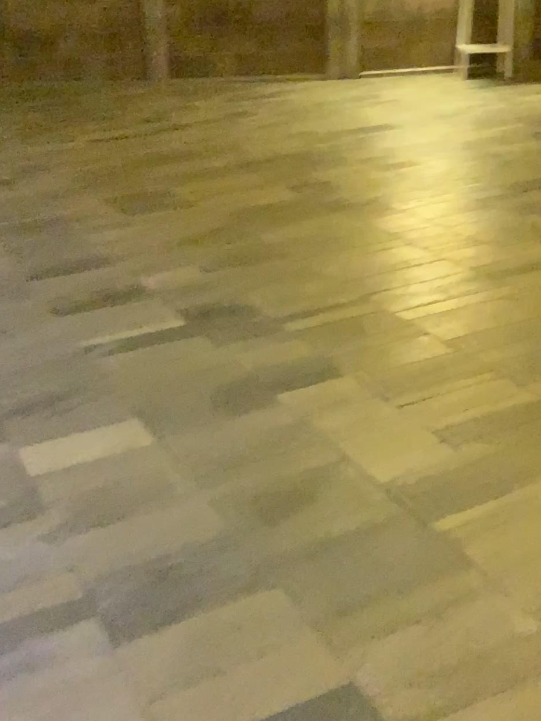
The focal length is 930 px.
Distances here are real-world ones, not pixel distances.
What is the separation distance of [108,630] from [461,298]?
2.34m

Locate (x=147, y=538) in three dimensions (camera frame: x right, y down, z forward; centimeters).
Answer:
(-32, 46, 241)

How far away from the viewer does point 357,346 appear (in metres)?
3.51

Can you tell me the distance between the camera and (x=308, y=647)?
1992mm

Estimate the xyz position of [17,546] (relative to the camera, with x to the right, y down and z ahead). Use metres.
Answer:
(-0.66, 0.48, 2.40)

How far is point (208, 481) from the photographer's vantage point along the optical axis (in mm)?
2662

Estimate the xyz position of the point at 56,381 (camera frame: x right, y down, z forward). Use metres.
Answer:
(-0.76, 0.08, 3.33)

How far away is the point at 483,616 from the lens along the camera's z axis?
2.05 meters

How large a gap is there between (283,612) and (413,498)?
598mm

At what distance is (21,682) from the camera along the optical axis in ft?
6.36

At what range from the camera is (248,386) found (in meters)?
3.23

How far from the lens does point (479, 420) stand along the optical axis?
2.92 meters

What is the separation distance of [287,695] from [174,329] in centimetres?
208

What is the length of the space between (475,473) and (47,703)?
1.35 metres

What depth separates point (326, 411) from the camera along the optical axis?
3035 mm

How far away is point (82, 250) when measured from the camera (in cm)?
480
